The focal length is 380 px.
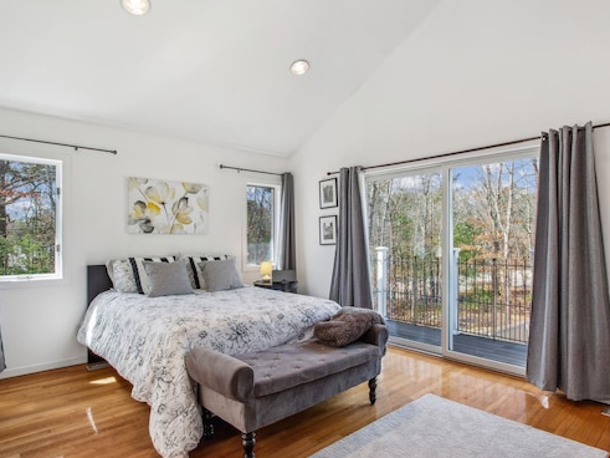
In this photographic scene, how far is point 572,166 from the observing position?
282cm

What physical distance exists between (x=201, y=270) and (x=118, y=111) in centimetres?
185

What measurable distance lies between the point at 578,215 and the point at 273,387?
256 cm

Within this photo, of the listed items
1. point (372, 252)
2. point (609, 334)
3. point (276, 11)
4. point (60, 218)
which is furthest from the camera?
point (372, 252)

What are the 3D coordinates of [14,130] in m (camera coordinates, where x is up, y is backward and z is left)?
(0.91, -3.78, 2.67)

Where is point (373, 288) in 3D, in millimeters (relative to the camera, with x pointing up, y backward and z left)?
(-735, -4709, -862)

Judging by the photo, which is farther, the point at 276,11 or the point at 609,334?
the point at 276,11

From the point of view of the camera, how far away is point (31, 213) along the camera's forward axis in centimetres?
391

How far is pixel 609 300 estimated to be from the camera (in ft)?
8.92

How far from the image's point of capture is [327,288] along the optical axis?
5.14 metres

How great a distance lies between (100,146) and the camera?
421cm

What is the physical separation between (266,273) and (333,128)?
210 centimetres

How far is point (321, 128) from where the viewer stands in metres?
5.24

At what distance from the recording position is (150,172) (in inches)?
178

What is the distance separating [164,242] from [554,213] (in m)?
4.00

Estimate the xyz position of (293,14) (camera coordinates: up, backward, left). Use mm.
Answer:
(1889, -3415, 87)

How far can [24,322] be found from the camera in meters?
3.81

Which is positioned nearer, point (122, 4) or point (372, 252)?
point (122, 4)

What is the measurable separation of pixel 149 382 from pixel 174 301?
995 mm

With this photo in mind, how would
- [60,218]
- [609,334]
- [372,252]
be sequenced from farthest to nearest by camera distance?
1. [372,252]
2. [60,218]
3. [609,334]

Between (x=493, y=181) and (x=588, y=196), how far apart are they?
3.00 feet

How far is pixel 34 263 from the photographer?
3916 millimetres

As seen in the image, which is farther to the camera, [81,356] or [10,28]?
[81,356]
